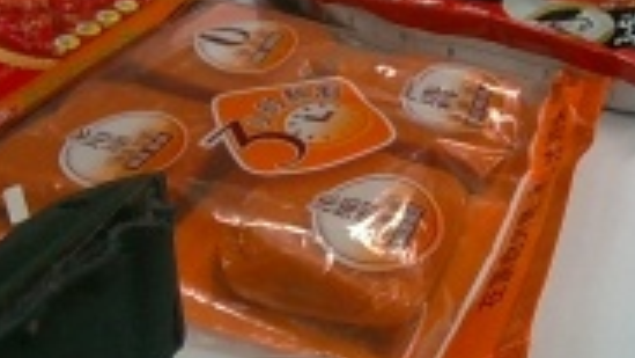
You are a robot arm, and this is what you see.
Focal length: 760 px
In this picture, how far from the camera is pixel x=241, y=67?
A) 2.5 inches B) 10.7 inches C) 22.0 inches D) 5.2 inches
B

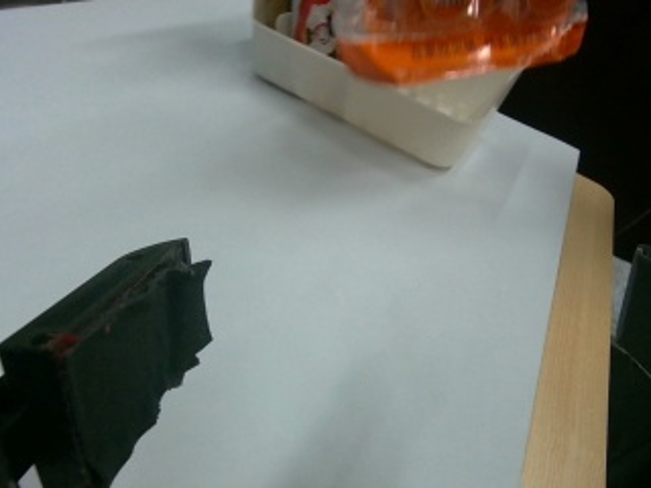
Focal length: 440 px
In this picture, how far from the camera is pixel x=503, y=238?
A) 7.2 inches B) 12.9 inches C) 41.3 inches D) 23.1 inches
B

